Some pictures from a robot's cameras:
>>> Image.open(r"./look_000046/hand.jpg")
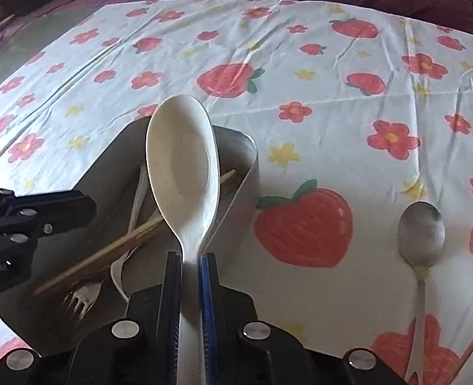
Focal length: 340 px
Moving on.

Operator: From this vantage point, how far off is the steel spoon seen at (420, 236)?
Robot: 0.233 metres
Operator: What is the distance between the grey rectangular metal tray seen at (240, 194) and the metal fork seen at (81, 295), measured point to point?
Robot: 0.135 metres
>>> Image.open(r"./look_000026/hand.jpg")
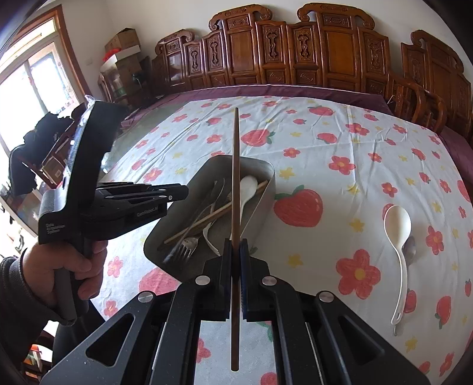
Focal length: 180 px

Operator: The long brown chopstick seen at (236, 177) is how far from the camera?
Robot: 0.128 metres
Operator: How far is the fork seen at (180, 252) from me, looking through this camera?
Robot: 0.244 metres
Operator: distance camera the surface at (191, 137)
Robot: 0.511 metres
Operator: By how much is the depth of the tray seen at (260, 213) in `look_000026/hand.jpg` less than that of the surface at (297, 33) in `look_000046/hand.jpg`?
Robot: 0.232 metres
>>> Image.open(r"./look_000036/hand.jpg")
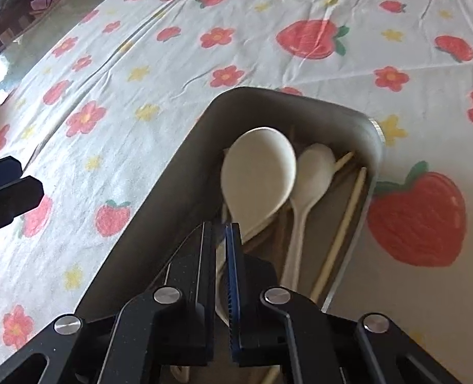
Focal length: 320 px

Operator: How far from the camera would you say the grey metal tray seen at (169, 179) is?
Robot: 0.200 metres
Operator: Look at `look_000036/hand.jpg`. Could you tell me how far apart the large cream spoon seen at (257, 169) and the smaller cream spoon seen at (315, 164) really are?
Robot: 0.046 metres
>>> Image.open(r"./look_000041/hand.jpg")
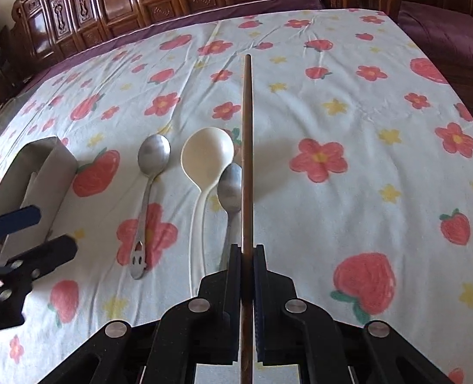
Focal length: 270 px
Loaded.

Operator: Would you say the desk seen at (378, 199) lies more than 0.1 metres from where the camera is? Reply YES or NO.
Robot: YES
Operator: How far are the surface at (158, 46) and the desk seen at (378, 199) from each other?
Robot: 0.564 metres
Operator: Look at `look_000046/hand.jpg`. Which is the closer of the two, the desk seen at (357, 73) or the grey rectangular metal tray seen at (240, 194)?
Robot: the grey rectangular metal tray
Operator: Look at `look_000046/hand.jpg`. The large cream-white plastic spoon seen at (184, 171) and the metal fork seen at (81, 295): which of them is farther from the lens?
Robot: the metal fork
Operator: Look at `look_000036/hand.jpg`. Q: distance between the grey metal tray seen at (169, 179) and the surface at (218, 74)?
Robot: 0.164 metres
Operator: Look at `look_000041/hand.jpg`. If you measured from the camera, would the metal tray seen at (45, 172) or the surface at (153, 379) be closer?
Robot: the surface at (153, 379)
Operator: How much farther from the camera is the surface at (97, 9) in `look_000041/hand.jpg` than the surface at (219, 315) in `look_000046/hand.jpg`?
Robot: 0.990 metres
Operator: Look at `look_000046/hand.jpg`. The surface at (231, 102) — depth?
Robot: 0.375 metres
